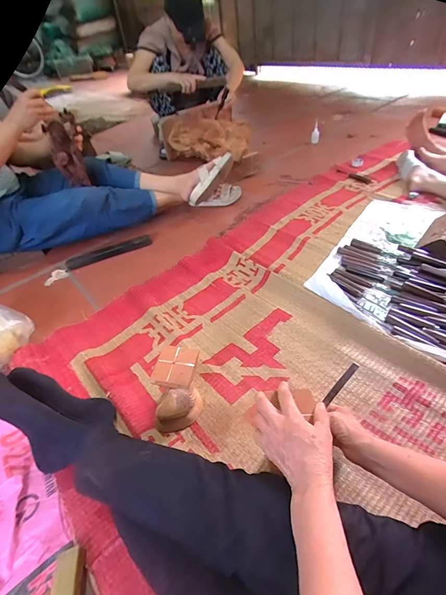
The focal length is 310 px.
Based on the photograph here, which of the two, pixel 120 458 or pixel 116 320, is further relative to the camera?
pixel 116 320

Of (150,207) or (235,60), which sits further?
(235,60)

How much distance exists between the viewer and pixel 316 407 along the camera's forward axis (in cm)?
46.0

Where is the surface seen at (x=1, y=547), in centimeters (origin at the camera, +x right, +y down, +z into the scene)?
(-36.4, 41.1, 51.5)

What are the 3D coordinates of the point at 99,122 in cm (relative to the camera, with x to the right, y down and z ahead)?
(-75.0, -105.9, 190.5)

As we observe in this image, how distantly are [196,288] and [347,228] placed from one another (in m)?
0.56

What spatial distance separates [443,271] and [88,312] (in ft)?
3.23

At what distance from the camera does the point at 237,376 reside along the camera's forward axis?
71.2 centimetres

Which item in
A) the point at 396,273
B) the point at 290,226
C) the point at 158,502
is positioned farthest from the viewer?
the point at 290,226

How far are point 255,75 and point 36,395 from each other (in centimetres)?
253.2

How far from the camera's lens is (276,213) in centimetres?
118.5

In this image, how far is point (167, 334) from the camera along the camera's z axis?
826mm

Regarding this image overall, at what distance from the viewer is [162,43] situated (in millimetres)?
1369

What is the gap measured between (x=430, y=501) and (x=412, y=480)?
0.03 metres

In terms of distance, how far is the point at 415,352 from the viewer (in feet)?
2.23

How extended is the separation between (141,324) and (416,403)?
26.13 inches

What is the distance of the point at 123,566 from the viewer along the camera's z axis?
491 mm

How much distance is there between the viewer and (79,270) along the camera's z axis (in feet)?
3.47

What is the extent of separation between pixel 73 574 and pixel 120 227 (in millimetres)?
959

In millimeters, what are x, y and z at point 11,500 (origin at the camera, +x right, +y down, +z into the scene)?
(-381, 366, 567)

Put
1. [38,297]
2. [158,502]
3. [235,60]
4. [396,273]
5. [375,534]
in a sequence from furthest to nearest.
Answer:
1. [235,60]
2. [38,297]
3. [396,273]
4. [158,502]
5. [375,534]

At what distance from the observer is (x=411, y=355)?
2.226 feet

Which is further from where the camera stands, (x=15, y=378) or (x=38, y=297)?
(x=38, y=297)
